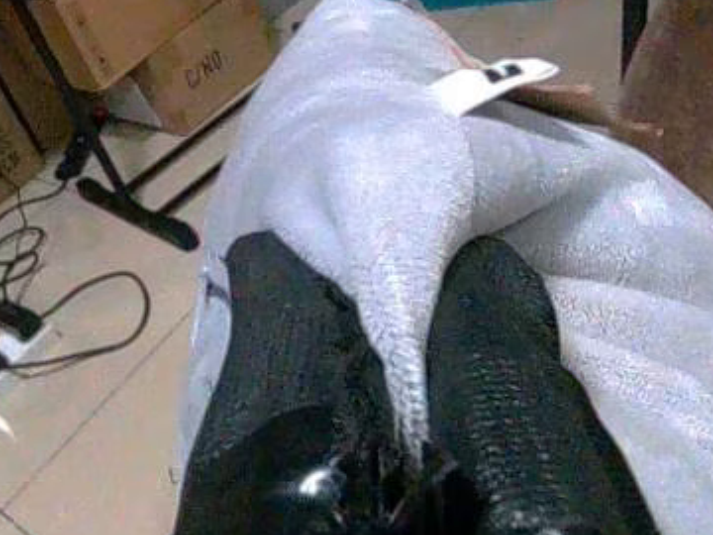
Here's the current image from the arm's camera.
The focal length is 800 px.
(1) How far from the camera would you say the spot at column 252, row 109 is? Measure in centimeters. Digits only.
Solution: 13.7
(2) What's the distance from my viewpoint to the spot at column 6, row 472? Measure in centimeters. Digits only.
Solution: 114.2
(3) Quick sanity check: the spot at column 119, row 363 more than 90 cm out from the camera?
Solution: yep
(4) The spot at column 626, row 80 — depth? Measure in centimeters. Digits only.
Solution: 43.2
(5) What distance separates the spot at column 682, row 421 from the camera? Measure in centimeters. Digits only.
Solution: 9.6
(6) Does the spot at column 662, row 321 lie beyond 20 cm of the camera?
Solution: nope
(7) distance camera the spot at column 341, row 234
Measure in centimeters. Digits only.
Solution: 7.5
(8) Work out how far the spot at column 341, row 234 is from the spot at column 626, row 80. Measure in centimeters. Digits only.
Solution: 39.9
